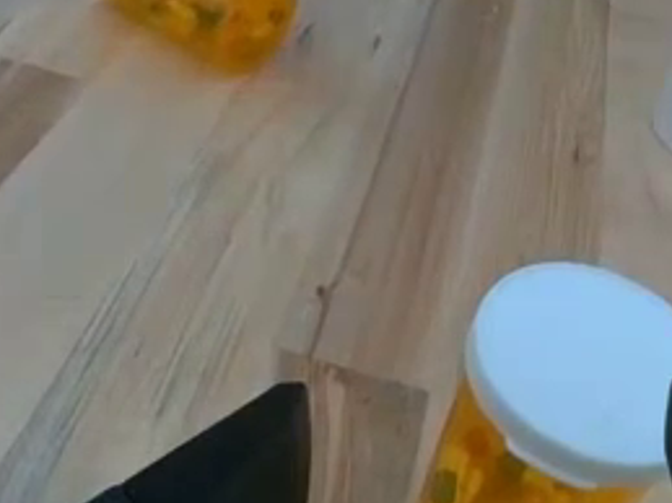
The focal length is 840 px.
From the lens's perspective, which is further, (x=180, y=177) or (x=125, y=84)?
(x=125, y=84)

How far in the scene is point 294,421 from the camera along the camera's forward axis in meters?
0.096

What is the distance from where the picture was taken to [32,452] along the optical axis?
198mm

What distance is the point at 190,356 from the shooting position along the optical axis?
221 mm

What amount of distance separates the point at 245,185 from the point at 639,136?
0.158 m

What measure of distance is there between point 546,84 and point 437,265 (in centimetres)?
12.1

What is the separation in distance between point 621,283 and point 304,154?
14.4cm

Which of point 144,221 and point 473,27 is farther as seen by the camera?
point 473,27

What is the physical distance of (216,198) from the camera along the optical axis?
0.263 metres

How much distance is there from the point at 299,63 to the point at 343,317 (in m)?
0.123

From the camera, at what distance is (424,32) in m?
0.349

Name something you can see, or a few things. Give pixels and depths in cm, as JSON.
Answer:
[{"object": "upright bottle", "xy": [559, 434], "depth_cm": 13.7}]

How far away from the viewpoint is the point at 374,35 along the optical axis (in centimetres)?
34.3

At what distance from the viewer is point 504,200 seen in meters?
0.281

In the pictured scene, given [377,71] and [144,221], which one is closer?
[144,221]

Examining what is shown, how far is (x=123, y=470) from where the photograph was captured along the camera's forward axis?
0.197 meters

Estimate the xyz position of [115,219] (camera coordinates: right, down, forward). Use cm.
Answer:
(-6.3, -0.9, 25.1)

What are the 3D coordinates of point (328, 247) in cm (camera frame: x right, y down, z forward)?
(-0.2, -0.1, 25.5)
